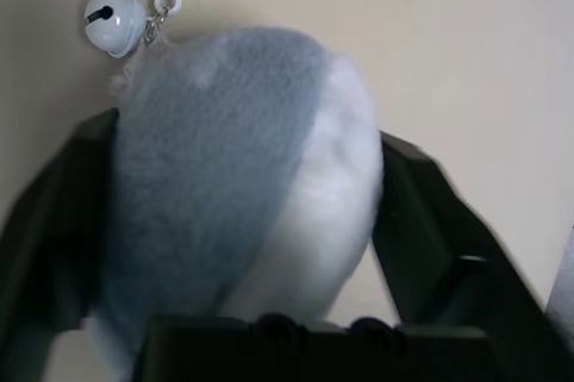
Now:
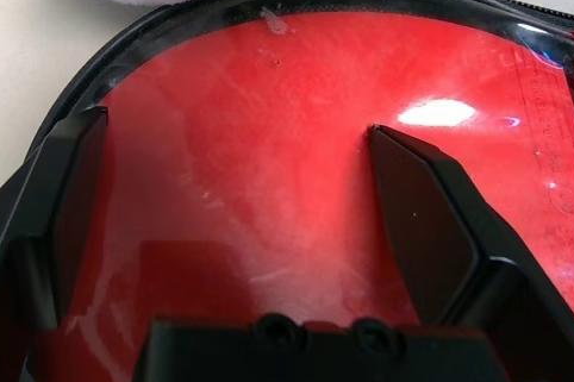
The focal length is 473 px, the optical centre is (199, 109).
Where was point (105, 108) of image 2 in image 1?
moved
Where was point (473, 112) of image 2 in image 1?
out of view
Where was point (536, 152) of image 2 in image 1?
out of view
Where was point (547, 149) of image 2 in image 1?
out of view
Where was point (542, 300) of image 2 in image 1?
on the gripper
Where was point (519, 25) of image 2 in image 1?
out of view
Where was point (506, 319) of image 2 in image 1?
on the gripper
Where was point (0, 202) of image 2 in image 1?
on the gripper
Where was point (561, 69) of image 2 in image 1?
out of view
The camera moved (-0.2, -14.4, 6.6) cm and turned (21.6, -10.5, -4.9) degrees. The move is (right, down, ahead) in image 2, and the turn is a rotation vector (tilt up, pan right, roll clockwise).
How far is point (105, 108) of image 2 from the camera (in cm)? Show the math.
Same point in image 1: it moved, so can't triangulate
Depth ~ 12.6 cm
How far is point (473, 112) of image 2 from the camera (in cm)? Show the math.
Same point in image 1: out of view, so can't triangulate
Depth ~ 13.0 cm
